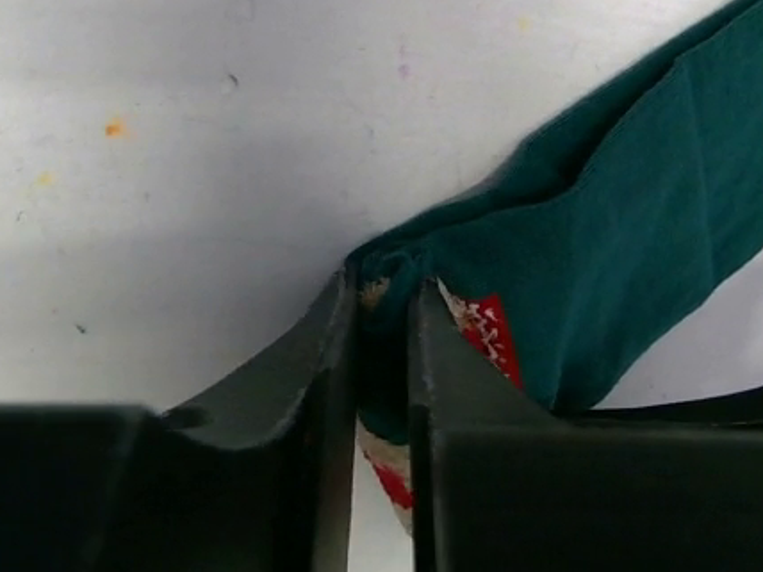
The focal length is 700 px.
Which side of centre would the dark teal sock at (639, 198) appear on in a copy of this photo wrongly mirrored left-to-right once, left or right?
(A) right (B) left

B

If a perception system reported the dark teal sock at (639, 198)'s side relative to the gripper in the camera view without error, which side would it report, right or left?
(A) left (B) right

B

